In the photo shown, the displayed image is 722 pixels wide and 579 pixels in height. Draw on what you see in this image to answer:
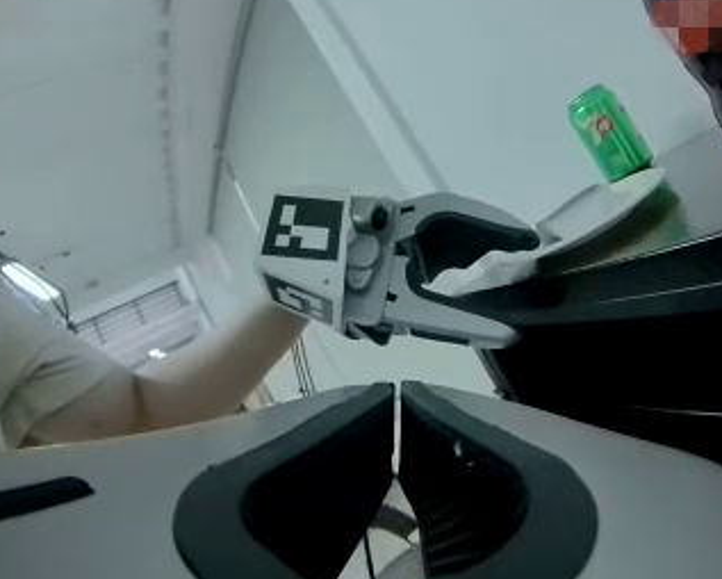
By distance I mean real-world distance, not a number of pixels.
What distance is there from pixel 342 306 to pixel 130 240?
4236 millimetres

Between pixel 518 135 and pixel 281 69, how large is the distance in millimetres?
1273

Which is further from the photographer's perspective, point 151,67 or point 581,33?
point 151,67

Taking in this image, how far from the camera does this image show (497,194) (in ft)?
2.07

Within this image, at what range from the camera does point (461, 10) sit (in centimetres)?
48.4

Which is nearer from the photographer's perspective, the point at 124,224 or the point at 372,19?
the point at 372,19

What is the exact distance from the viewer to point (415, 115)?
2.271 feet

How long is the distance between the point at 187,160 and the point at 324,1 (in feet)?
7.32

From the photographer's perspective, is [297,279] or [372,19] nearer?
[297,279]

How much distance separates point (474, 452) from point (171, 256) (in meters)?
4.71

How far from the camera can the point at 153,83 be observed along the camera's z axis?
73.52 inches

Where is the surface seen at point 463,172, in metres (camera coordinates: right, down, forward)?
(0.215, -0.242, 0.669)

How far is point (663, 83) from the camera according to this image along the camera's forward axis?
31.0 cm

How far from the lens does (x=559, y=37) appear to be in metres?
0.39

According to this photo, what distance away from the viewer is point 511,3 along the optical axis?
0.41 meters

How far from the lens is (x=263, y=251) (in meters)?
0.23

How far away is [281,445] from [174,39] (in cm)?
232.9

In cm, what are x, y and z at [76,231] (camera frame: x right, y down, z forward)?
(-272.6, -43.3, 280.6)

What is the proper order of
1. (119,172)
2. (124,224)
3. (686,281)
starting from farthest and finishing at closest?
1. (124,224)
2. (119,172)
3. (686,281)

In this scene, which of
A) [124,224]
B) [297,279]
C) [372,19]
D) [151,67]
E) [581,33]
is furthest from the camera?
[124,224]

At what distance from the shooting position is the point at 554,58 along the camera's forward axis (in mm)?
412

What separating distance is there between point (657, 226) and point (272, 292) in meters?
0.25

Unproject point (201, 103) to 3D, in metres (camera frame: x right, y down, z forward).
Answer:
(-1.084, -1.175, 1.967)
